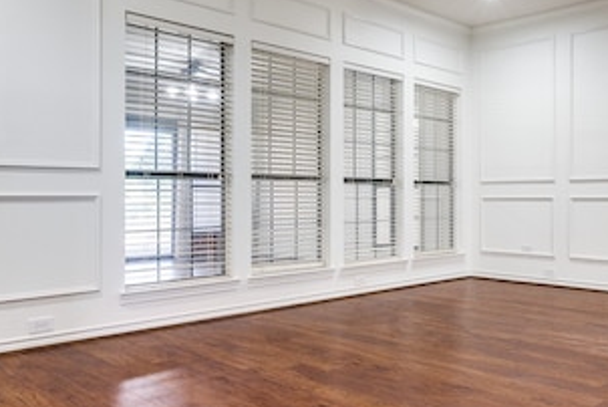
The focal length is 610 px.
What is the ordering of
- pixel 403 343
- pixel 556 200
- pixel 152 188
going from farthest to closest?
pixel 556 200 > pixel 152 188 > pixel 403 343

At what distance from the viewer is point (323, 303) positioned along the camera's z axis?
17.3 ft

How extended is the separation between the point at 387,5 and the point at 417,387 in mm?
4154

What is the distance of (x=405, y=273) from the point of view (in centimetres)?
614

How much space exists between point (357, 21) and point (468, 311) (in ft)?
9.32

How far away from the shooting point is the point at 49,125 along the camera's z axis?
4030 mm

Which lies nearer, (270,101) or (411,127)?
(270,101)

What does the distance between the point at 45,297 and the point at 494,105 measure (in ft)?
15.6

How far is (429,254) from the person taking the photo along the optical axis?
20.9ft

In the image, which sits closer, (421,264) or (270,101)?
(270,101)

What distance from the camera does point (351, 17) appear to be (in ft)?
18.4

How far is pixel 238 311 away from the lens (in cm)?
486

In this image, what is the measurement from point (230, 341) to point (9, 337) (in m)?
1.24

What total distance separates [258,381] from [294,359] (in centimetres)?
43

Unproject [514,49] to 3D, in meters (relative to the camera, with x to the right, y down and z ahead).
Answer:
(2.31, -1.69, 6.33)

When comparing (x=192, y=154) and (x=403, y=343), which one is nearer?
(x=403, y=343)

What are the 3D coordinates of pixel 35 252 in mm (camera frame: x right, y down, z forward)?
(-1562, 290, 3983)

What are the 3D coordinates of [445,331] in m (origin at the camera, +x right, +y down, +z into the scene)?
(0.98, 0.87, 4.05)

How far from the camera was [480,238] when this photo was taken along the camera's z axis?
6.74 m

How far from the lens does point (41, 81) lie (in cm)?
400

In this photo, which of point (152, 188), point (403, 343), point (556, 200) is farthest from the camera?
point (556, 200)

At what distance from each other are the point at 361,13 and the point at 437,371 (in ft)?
12.2

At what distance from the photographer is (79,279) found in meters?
4.15
